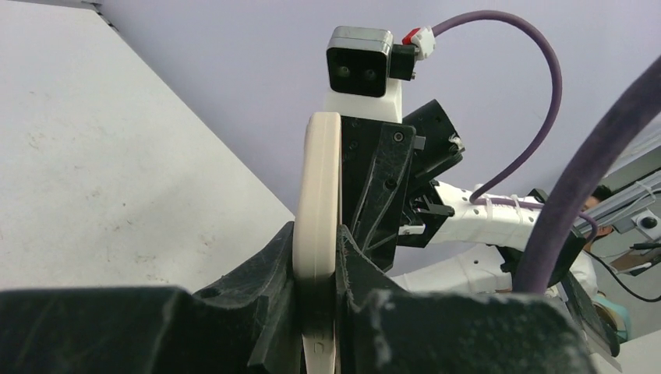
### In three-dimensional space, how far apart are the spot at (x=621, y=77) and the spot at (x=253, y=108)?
approximately 75.6cm

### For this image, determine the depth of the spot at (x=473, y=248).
approximately 51.4cm

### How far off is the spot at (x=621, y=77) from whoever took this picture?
approximately 66.1cm

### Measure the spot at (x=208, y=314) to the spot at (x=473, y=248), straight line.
approximately 53.3cm

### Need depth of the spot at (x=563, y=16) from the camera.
approximately 62.8cm

